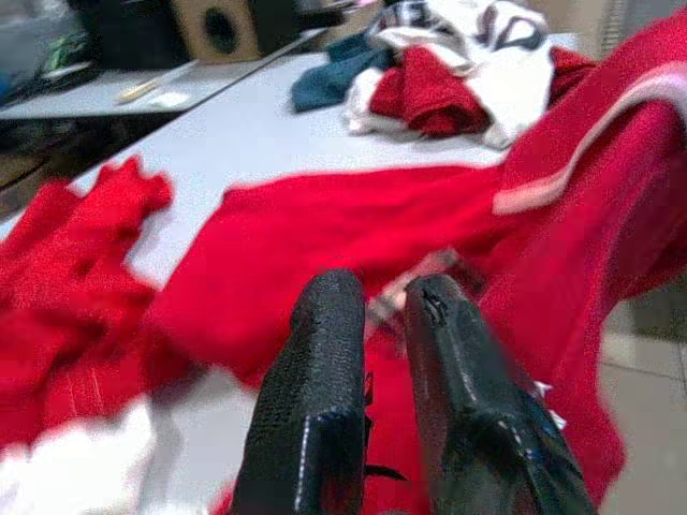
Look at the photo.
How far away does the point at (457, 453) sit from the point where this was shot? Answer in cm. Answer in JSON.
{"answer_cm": 6.0}
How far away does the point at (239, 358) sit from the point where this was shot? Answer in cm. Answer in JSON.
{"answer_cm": 26.2}
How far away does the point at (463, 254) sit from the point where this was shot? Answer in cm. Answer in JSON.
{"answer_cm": 28.5}
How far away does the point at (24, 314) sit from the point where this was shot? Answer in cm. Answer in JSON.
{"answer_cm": 28.1}
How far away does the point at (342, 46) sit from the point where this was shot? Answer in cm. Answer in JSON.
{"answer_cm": 78.3}
